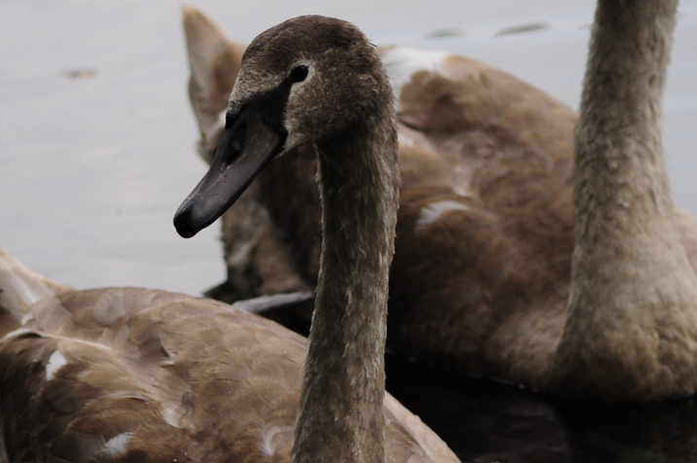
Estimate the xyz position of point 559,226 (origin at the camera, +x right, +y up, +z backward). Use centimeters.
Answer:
(87, 2, -1546)

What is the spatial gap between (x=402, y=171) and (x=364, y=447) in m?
5.26

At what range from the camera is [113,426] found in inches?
467

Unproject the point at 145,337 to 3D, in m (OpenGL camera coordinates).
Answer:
(-0.67, -0.35, -12.56)

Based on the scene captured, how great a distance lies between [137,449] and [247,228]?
5806 mm

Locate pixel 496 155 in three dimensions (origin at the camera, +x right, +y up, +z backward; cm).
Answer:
(63, 32, -1603)

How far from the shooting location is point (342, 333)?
35.2 ft

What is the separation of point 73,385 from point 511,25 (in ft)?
32.7

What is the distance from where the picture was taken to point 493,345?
1505 centimetres

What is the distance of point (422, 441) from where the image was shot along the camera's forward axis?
12.3 meters

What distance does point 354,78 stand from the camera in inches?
409

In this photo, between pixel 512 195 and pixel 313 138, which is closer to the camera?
pixel 313 138

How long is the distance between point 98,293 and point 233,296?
3841 millimetres

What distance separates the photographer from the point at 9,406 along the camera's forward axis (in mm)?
12824

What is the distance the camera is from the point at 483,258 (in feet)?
50.3

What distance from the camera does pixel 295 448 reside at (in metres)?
10.7

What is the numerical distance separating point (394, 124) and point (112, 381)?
1.83 m

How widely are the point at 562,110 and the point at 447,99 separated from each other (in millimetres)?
535

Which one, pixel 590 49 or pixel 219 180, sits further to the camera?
pixel 590 49

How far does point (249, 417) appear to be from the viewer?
1173 centimetres
